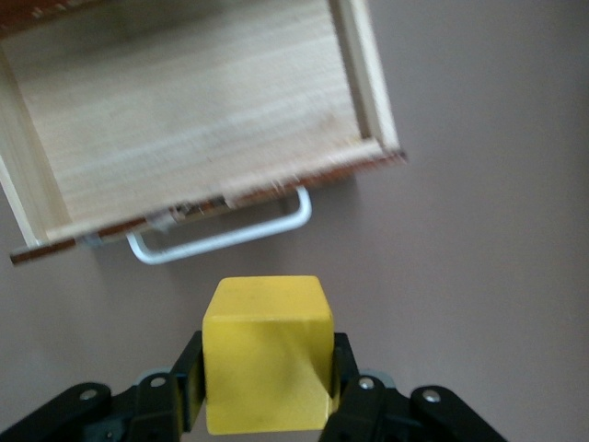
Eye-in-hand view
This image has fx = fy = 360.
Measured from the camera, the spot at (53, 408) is 101 mm away.
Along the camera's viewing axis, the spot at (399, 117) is 433 mm out.
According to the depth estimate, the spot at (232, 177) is 335 mm from the camera.
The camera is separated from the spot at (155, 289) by 473 mm.
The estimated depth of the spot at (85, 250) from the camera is 470 mm.
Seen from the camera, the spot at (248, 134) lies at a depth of 328 mm.
